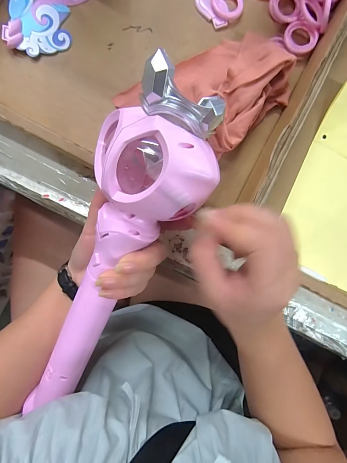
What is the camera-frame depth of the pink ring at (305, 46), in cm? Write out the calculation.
Edges: (285, 28), (314, 48)
Actual size parallel to the image plane ~ 4.0 cm
Size in pixels = sqrt((314 - 285)**2 + (48 - 28)**2) = 35 px
Focal length ~ 280 px
Distance = focal length * actual size / size in pixels = 280 * 4.0 / 35 = 32.0 cm
